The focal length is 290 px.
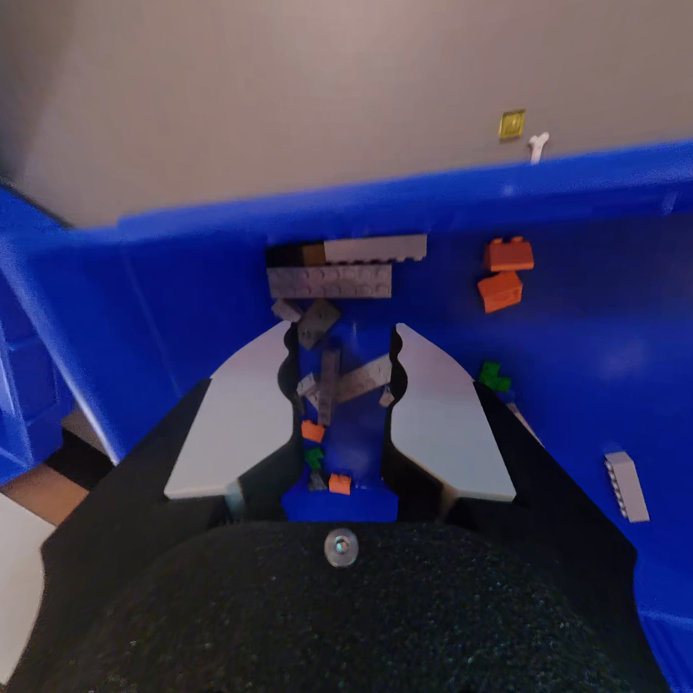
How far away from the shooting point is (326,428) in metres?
0.206

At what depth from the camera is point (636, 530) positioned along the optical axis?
0.180 meters

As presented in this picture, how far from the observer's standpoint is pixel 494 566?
47 millimetres

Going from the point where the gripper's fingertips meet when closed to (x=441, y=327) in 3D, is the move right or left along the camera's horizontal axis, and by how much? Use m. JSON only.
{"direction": "right", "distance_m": 0.052}

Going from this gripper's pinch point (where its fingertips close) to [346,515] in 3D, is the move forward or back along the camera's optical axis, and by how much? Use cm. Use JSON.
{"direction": "forward", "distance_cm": 6.9}

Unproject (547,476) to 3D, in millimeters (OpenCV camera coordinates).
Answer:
(45, 29, 65)

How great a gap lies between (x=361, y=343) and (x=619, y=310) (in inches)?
4.87

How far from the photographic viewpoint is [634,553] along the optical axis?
138mm

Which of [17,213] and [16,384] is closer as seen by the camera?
[17,213]

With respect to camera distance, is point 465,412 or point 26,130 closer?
point 465,412

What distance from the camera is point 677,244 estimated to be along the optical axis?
0.119 metres

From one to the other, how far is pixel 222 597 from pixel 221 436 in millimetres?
35

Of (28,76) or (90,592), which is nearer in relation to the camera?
(90,592)

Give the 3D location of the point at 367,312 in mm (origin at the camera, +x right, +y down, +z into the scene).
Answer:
(11, -19, 161)

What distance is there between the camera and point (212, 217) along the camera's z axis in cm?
5.2

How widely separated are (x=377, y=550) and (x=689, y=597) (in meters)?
0.225

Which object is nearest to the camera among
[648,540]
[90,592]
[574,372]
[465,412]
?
[90,592]

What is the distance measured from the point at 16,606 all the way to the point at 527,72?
30.37 inches

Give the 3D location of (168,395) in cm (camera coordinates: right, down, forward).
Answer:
(-6.5, 1.8, 10.6)

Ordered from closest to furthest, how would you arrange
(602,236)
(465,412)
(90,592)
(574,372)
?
(90,592) < (465,412) < (602,236) < (574,372)

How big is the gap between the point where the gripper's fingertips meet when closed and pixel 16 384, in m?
0.209

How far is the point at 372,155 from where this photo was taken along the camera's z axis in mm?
134

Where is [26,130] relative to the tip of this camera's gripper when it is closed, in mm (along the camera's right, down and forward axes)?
(-179, -113, 21)

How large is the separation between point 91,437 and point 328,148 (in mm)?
339

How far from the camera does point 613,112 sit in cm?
11.0

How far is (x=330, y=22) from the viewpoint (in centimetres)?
11.7

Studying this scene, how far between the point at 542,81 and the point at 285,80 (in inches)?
4.13
